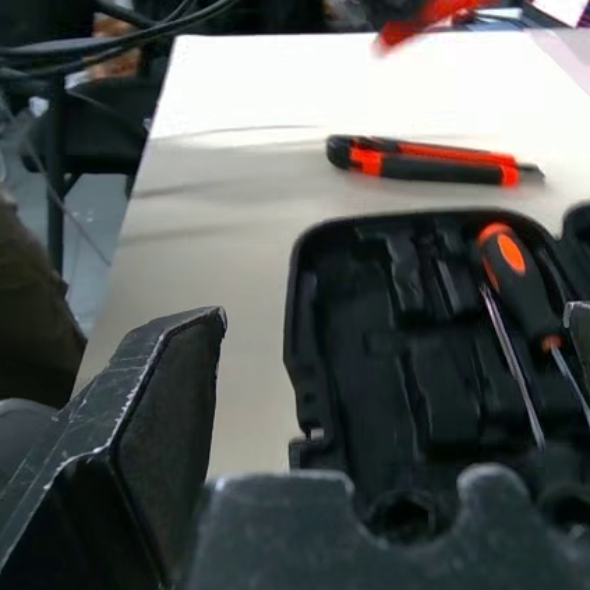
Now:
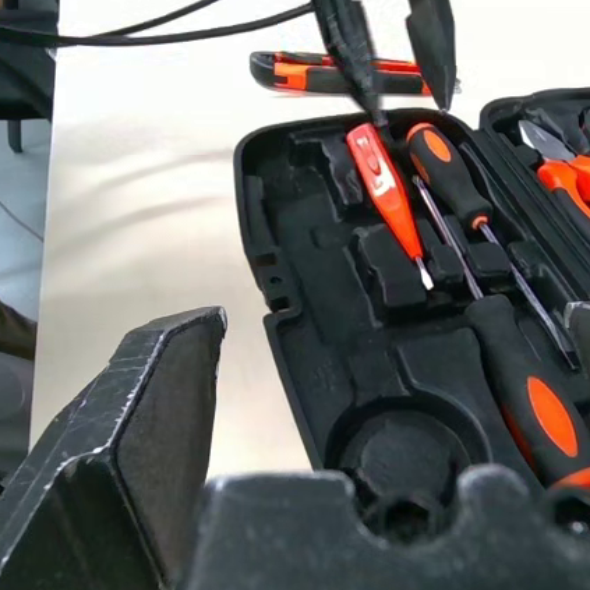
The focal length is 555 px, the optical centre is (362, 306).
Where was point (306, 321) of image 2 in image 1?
[336, 448]
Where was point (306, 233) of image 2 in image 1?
[356, 339]
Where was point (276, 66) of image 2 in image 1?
[353, 151]
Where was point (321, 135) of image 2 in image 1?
[387, 231]
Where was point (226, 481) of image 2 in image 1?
on the gripper
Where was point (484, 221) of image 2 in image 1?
[556, 343]
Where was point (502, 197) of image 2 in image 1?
hidden
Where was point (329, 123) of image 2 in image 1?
[398, 218]
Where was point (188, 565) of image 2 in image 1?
on the gripper
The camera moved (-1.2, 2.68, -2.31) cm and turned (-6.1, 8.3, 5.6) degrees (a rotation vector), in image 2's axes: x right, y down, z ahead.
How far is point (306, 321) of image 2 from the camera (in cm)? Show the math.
Match in image 1: (336, 448)
Lens distortion: small
Corrected for the turn = (336, 448) rotated by (6.1, -8.3, -5.6) degrees = (267, 394)
Parallax in y = 394 − 321 = 73 px
Pixels from centre = 394 − 306 = 88 px
Depth = (focal length × move down − pixels from centre × move ahead) ÷ parallax = (555 × 2.68 − 88 × (-2.31)) ÷ 73 = (1487.4 − (-203.28)) ÷ 73 = 1690.68 ÷ 73 = 23.2 cm
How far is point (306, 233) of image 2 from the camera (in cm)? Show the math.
Match in image 1: (356, 339)
Lens distortion: small
Corrected for the turn = (356, 339) rotated by (6.1, -8.3, -5.6) degrees = (275, 284)
Parallax in y = 284 − 233 = 51 px
Pixels from centre = 284 − 306 = -22 px
Depth = (focal length × move down − pixels from centre × move ahead) ÷ parallax = (555 × 2.68 − (-22) × (-2.31)) ÷ 51 = (1487.4 − 50.82) ÷ 51 = 1436.58 ÷ 51 = 28.2 cm
